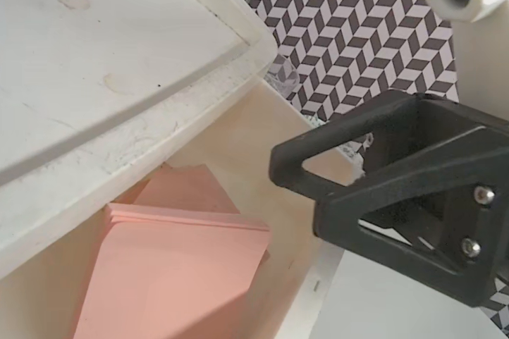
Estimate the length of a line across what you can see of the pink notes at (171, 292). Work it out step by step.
True size ≈ 8.3 cm
Edges: (91, 268), (241, 314)
Size in the image = √((241 - 91)² + (314 - 268)²) = 157 px
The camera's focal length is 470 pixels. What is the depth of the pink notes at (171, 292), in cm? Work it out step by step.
Distance from the camera = focal length × true size / size in the image = 470 × 8.3 / 157 = 24.8 cm
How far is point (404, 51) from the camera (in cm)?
76.7
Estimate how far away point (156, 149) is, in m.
0.199
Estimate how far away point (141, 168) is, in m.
0.199
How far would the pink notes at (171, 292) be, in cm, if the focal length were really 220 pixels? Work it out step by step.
Distance from the camera = focal length × true size / size in the image = 220 × 8.3 / 157 = 11.6 cm
